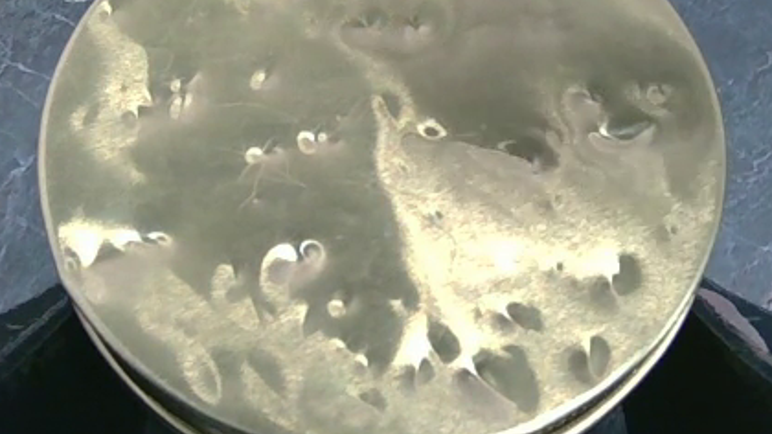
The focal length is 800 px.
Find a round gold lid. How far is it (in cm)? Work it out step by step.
Location: (381, 148)
Opposite edges: (46, 223), (719, 114)
Size in the image = sqrt((719 - 46)^2 + (223 - 114)^2) = 682 px
Actual size: about 7.8 cm
Depth = focal length * actual size / size in the image = 800 * 7.8 / 682 = 9.1 cm
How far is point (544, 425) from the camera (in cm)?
7.8
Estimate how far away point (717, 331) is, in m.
0.094
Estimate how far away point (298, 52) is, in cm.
9.7
